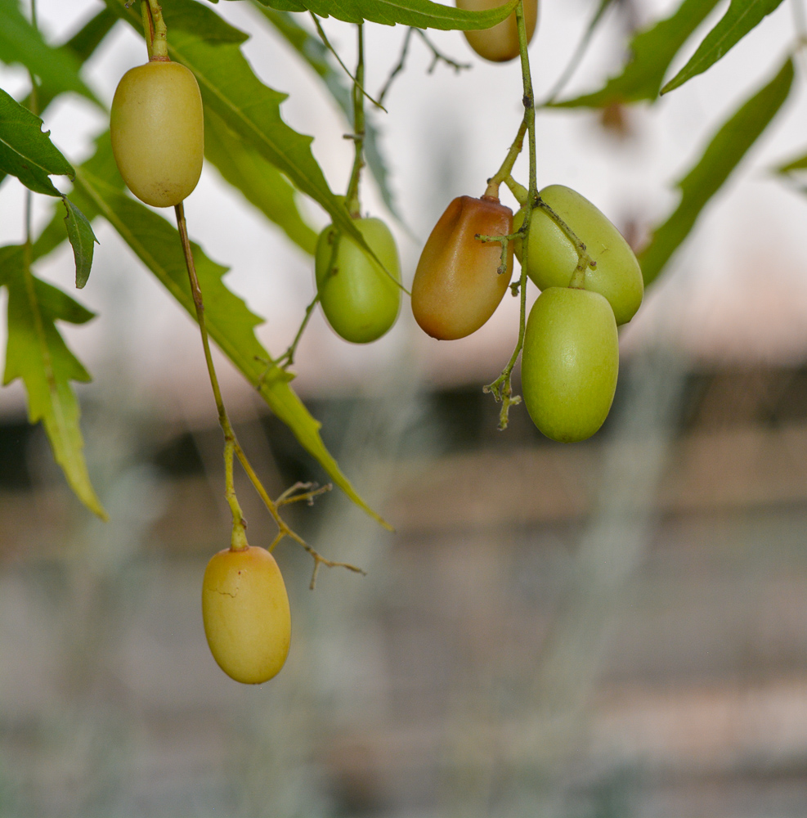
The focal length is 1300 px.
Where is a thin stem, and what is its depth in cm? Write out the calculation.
Position in the image: (230, 431)
Edges: (174, 208), (311, 585)
Apparent size = sqrt((311 - 174)^2 + (585 - 208)^2) = 401 px
Physical size: about 4.7 cm
Distance = focal length * physical size / apparent size = 1300 * 4.7 / 401 = 15.2 cm
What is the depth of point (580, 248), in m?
0.139
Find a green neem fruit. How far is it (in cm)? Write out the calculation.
Position in the image: (570, 362)
Edges: (567, 442), (571, 289)
Apparent size = sqrt((571 - 567)^2 + (442 - 289)^2) = 153 px
Physical size: about 1.6 cm
Distance = focal length * physical size / apparent size = 1300 * 1.6 / 153 = 13.6 cm
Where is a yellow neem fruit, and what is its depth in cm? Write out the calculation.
Position in the image: (159, 132)
Edges: (155, 60), (162, 206)
Apparent size = sqrt((162 - 155)^2 + (206 - 60)^2) = 146 px
Physical size: about 1.5 cm
Distance = focal length * physical size / apparent size = 1300 * 1.5 / 146 = 13.4 cm
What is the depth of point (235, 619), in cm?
14.9
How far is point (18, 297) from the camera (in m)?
0.188
